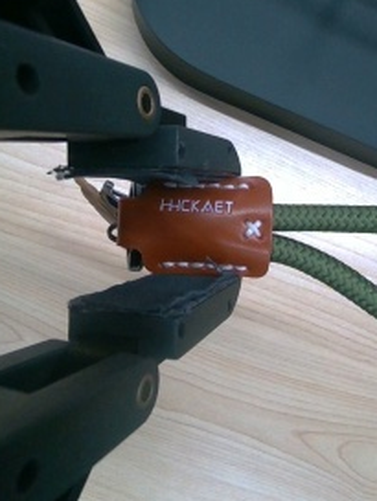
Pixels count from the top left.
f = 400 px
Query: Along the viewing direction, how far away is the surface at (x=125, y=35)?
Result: 0.252 meters, roughly.
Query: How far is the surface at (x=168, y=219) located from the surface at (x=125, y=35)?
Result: approx 0.208 meters
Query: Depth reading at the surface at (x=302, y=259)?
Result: It's 0.105 meters away.
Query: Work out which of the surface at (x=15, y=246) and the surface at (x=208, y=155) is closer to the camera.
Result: The surface at (x=208, y=155) is closer to the camera.
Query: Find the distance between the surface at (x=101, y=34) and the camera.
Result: Close to 0.251 meters.
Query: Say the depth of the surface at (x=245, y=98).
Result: Around 0.240 meters.
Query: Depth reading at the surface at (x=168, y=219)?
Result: The depth is 0.099 meters.
